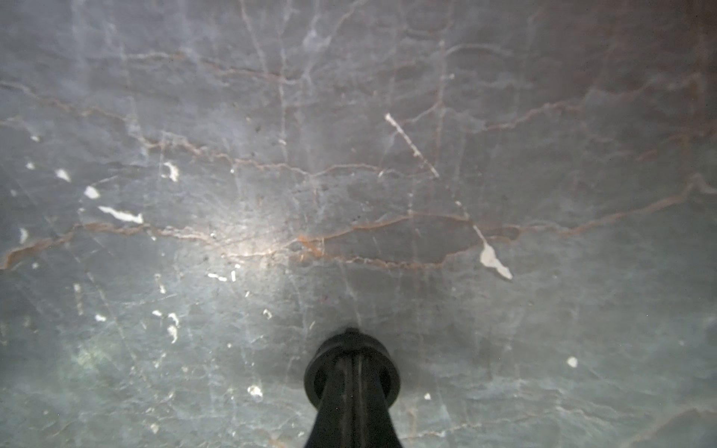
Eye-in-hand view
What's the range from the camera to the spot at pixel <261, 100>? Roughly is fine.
72 millimeters

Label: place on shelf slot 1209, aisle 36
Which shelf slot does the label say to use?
Slot 1209

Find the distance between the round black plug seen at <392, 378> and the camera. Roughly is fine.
93 millimeters

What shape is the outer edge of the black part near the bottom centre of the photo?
Round

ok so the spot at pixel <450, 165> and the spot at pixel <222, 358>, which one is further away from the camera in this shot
the spot at pixel <222, 358>

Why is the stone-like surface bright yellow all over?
It isn't yellow; it's mostly grey.

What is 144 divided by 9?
16

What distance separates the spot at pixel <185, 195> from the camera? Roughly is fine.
80 millimeters

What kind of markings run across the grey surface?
Thin, irregular rusty-brown and whitish veins run across it.

